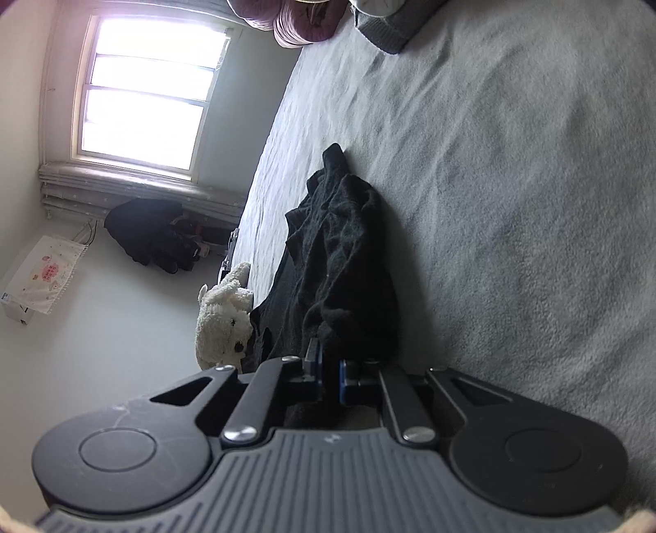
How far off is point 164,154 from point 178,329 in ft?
5.109

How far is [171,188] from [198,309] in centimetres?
104.4

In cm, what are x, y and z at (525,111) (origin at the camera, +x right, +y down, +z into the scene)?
(7.8, -6.4, 9.1)

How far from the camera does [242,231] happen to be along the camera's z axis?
1278 mm

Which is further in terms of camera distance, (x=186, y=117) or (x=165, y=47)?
(x=186, y=117)

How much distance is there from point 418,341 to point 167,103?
2767mm

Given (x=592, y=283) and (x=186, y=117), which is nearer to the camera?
(x=592, y=283)

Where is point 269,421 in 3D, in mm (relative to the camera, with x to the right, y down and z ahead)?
(-14, 35, 64)

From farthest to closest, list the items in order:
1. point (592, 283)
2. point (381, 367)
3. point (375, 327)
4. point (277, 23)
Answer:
point (277, 23)
point (375, 327)
point (381, 367)
point (592, 283)

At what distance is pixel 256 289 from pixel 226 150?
82.36 inches

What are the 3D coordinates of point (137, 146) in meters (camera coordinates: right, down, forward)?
(-1.760, -1.140, 2.202)

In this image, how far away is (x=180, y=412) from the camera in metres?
0.060

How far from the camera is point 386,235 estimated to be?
169mm

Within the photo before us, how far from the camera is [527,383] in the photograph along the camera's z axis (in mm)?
74

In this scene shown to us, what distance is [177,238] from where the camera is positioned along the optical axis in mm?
2265

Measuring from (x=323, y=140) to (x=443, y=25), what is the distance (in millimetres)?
231

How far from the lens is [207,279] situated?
8.402ft

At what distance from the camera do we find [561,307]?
0.230ft

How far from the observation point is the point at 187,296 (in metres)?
2.359

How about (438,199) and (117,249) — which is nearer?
(438,199)

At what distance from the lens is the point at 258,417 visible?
63 millimetres

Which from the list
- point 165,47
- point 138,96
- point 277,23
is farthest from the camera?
point 138,96
